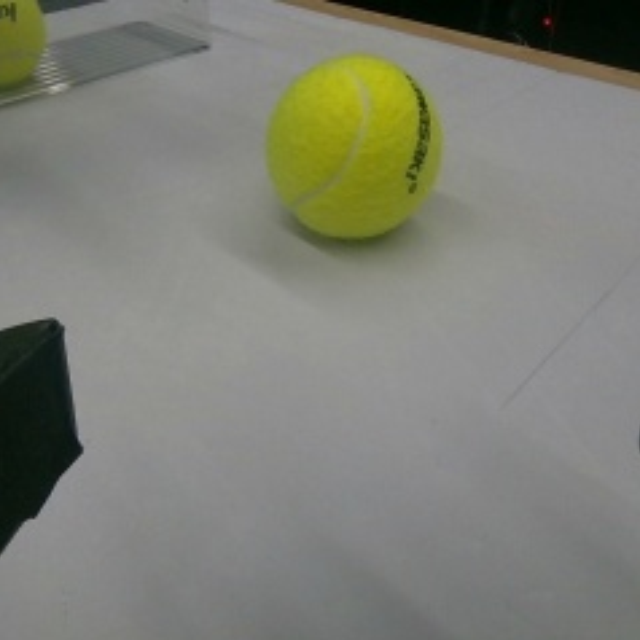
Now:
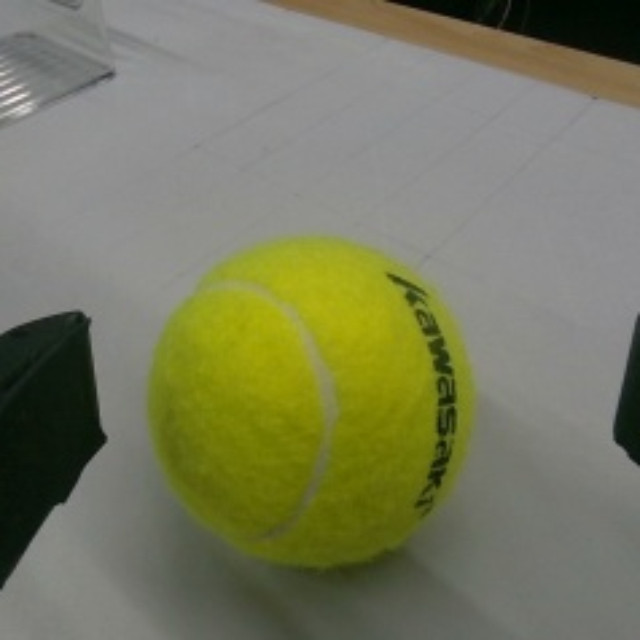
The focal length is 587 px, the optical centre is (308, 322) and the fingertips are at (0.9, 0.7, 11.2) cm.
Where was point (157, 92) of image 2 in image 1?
[240, 58]
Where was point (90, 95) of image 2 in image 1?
[191, 58]
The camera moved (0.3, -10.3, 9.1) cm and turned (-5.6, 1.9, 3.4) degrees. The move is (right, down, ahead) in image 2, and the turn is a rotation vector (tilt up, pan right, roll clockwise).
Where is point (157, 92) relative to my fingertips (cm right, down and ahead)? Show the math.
In image 1: (240, 58)
Lens distortion: small
With the camera's turn undone = (240, 58) rotated by (5.6, -1.9, -3.4) degrees = (198, -10)
Disparity in y = -10 - 92 = -102 px
Pixels from centre = -10 - 322 = -332 px
Depth = (focal length × move down - pixels from centre × move ahead) / disparity = (587 × (-10.3) - (-332) × 9.1) / (-102) = (-6046.1 - (-3021.2)) / (-102) = -3024.9 / (-102) = 29.7 cm
Right of the camera = (x - centre x) × depth / focal length = (157 - 308) × 29.7 / 587 = -7.6 cm
Down from the camera = (y - centre y) × depth / focal length = (92 - 322) × 29.7 / 587 = -11.6 cm
From the fingertips = (right, down, depth) - fingertips = (-7.6, -11.6, 29.7) - (0.9, 0.7, 11.2) = (-8.5, -12.3, 18.5) cm
Between the fingers? no
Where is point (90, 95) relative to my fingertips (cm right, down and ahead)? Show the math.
In image 1: (191, 58)
Lens distortion: small
With the camera's turn undone = (191, 58) rotated by (5.6, -1.9, -3.4) degrees = (146, -8)
Disparity in y = -8 - 95 = -103 px
Pixels from centre = -8 - 322 = -330 px
Depth = (focal length × move down - pixels from centre × move ahead) / disparity = (587 × (-10.3) - (-330) × 9.1) / (-103) = (-6046.1 - (-3003)) / (-103) = -3043.1 / (-103) = 29.5 cm
Right of the camera = (x - centre x) × depth / focal length = (90 - 308) × 29.5 / 587 = -11.0 cm
Down from the camera = (y - centre y) × depth / focal length = (95 - 322) × 29.5 / 587 = -11.4 cm
From the fingertips = (right, down, depth) - fingertips = (-11.0, -11.4, 29.5) - (0.9, 0.7, 11.2) = (-11.9, -12.1, 18.3) cm
Between the fingers? no
